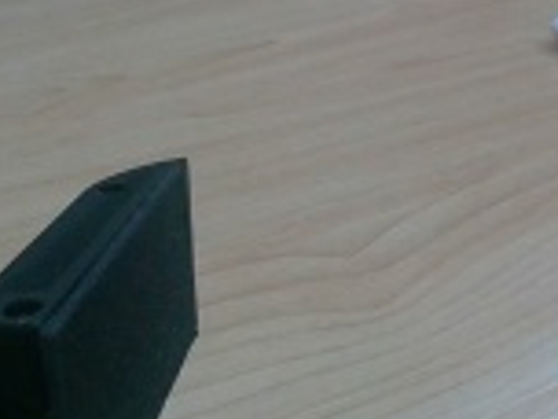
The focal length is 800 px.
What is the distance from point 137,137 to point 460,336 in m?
0.158

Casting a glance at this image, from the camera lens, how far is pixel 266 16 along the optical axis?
0.406 m

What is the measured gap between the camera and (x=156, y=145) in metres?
0.311

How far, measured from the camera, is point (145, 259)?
0.287ft

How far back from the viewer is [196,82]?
0.351 meters

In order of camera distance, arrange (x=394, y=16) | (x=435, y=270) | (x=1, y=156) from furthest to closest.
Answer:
(x=394, y=16), (x=1, y=156), (x=435, y=270)

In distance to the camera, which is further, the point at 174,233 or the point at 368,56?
the point at 368,56

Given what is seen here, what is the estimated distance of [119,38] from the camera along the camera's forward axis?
1.308ft

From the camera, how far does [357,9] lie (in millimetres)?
402

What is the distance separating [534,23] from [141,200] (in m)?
0.323

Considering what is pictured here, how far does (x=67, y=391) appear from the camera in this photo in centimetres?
7.1

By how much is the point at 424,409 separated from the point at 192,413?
0.056 m

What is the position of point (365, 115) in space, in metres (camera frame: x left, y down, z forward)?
(-0.034, -0.037, 0.312)

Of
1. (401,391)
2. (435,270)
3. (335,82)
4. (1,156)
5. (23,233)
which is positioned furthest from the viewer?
(335,82)

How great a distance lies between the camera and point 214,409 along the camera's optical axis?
0.203 metres

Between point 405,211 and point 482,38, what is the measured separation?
0.141 m

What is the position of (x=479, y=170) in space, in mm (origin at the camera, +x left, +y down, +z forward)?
(-70, -14, 274)

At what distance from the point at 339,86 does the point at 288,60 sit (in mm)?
36

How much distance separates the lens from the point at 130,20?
41.5 cm

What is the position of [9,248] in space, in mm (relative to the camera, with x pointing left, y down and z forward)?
(84, 11, 268)

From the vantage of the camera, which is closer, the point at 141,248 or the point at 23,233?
the point at 141,248

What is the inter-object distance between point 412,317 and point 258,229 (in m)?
0.064

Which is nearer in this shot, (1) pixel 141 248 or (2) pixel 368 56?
(1) pixel 141 248
